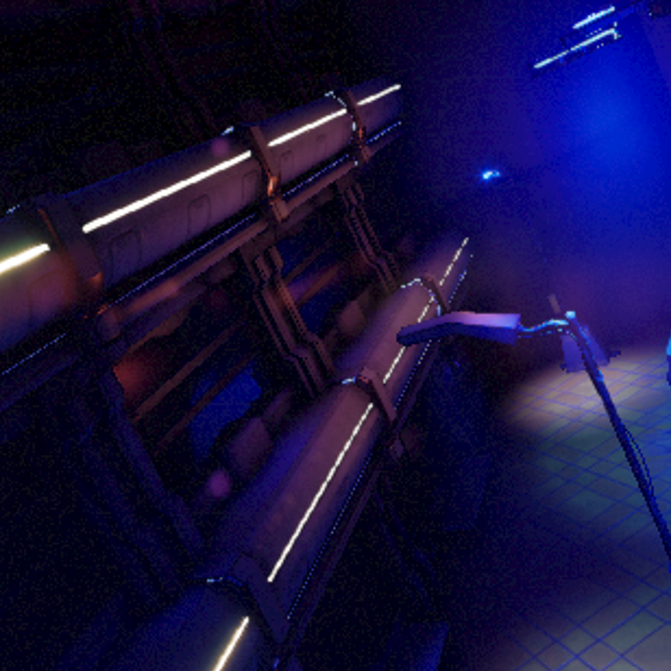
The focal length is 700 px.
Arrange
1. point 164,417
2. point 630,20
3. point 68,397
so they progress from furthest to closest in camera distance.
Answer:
point 630,20 > point 164,417 > point 68,397

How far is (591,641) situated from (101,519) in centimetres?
803

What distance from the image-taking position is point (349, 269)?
1624cm

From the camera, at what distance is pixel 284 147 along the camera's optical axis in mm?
12104

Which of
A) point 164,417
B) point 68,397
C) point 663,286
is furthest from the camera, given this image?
point 663,286

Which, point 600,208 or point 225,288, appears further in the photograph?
point 600,208

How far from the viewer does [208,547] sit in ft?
29.1

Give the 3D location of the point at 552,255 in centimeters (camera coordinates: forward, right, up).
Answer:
(2043, 577, 228)

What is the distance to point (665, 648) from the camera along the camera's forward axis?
11.2 meters

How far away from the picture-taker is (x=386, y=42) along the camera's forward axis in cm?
1928

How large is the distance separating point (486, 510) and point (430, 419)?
8.23 feet

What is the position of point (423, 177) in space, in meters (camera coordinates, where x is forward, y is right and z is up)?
(20.56, 2.38, 4.62)

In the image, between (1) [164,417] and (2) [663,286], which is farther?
(2) [663,286]

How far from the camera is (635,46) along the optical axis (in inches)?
756

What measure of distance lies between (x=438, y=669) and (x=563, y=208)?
12473mm

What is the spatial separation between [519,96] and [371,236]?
5943 mm

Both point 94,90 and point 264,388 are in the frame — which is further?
point 264,388

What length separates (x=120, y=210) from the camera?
7.97 m

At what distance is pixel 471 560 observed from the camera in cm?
1460

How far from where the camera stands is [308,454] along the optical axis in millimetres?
10406

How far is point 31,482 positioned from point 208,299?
4.56 m

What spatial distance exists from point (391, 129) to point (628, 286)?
782 cm

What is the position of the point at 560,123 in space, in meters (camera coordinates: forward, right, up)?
(19.38, 5.77, 5.69)
